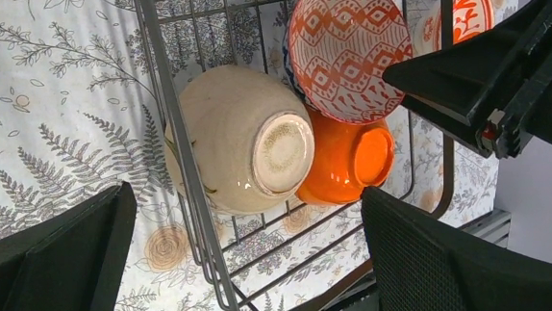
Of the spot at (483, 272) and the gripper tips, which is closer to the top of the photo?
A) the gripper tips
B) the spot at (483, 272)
A
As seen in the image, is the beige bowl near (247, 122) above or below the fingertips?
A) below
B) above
B
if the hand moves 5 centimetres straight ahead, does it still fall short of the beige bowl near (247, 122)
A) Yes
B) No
A
